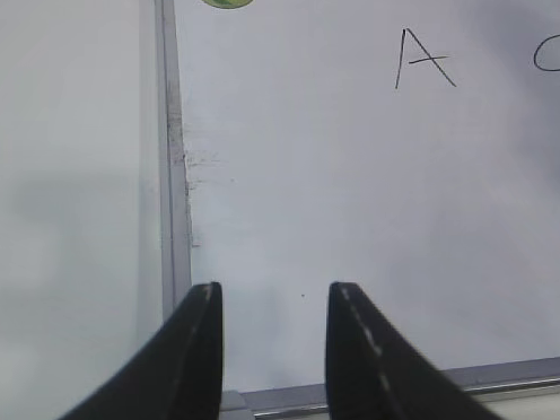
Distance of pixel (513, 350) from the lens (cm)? 33.8 centimeters.
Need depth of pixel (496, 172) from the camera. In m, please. I'd estimate 0.421 meters.
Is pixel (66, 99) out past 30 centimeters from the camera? Yes
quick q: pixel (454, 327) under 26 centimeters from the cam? No
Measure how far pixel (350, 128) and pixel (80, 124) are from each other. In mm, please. About 211 millimeters.
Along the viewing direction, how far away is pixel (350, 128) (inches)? Estimated at 17.2 inches.
